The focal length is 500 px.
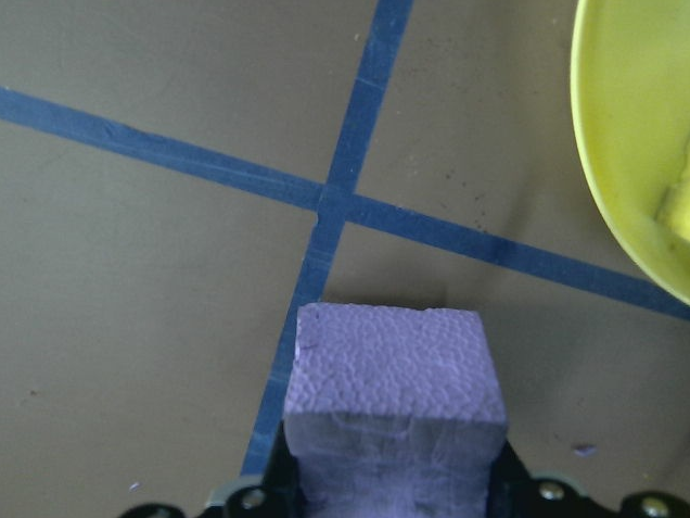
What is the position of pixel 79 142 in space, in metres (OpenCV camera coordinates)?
(-0.090, -0.039, 0.170)

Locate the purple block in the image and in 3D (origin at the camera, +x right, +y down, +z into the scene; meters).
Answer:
[393,406], at (0.012, 0.036, 0.124)

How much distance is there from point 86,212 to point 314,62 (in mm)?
96

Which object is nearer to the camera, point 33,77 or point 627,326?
point 33,77

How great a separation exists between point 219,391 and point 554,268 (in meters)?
0.139

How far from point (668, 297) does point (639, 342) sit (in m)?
0.021

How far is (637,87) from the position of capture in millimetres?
156

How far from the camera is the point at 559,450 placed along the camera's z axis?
214 mm

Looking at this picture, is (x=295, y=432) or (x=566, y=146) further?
(x=566, y=146)

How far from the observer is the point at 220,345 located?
0.197 m

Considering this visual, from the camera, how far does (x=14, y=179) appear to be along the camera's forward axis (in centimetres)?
17.5

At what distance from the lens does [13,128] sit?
0.552 feet

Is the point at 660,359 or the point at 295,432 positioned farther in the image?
the point at 660,359

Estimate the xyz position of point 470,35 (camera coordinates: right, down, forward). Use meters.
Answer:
(0.039, -0.070, 0.156)

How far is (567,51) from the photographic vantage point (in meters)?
0.157

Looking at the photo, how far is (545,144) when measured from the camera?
16.7 cm

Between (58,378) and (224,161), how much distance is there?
0.380 ft

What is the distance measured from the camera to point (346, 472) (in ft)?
0.425
